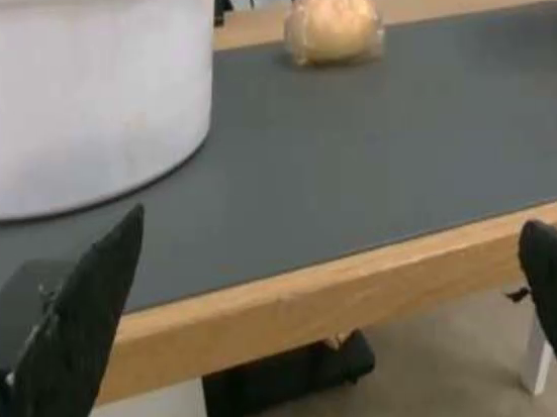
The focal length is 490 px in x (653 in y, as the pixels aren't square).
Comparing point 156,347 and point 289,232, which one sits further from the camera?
point 289,232

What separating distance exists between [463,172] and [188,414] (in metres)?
0.903

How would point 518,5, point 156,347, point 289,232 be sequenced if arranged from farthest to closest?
point 518,5, point 289,232, point 156,347

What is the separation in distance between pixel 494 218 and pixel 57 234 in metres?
0.243

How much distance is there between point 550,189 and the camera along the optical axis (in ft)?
0.915

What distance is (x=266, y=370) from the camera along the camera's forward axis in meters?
1.288

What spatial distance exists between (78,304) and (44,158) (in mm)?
195

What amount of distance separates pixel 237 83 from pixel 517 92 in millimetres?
251

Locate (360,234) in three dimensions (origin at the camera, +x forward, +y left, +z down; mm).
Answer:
(259, -44, 11)

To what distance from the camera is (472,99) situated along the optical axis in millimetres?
399

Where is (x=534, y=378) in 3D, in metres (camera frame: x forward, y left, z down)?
(1.196, -0.644, 0.320)

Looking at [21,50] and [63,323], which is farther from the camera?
[21,50]

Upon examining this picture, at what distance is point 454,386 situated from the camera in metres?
1.247

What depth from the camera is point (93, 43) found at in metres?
0.254

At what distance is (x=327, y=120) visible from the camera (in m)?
0.385

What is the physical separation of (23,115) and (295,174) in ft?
0.511

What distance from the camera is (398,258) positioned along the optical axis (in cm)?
24.7

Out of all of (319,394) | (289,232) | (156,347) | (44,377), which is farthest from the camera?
(319,394)

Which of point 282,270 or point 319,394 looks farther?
point 319,394

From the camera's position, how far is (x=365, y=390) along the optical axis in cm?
125.7

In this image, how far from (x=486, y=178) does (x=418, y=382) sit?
1058mm

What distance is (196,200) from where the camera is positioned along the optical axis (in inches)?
11.75

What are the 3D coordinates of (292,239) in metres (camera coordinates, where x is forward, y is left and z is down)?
(0.260, -0.008, 0.013)
